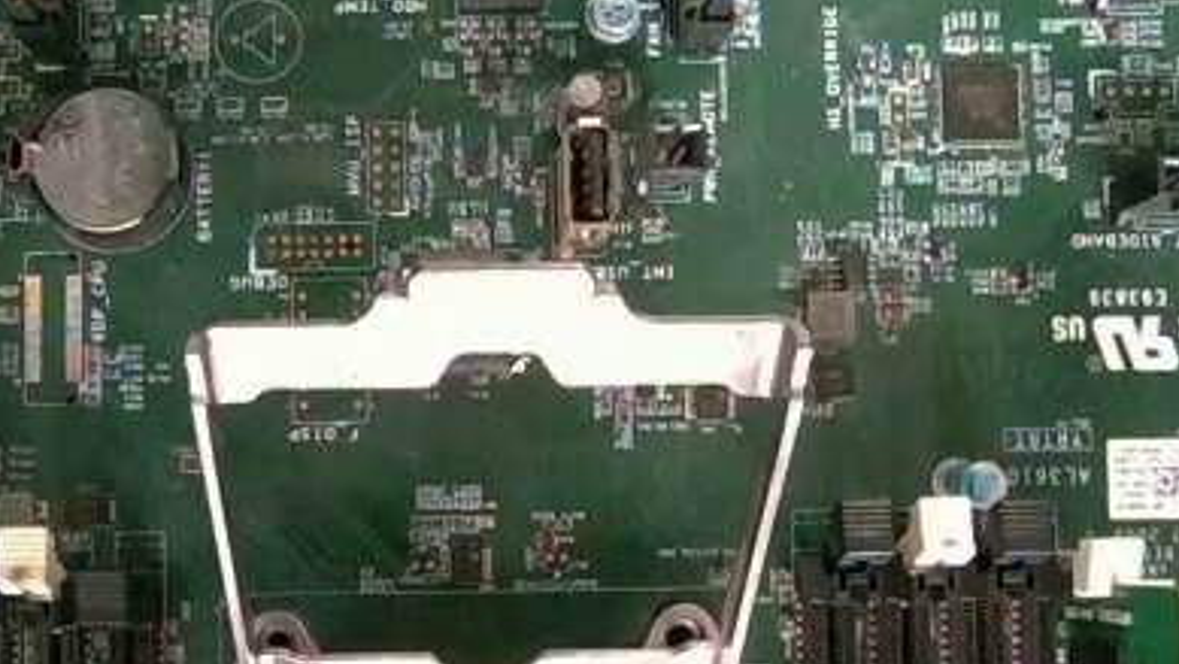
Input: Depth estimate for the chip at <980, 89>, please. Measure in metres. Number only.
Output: 0.169
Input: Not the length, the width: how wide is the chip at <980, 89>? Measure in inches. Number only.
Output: 0.4
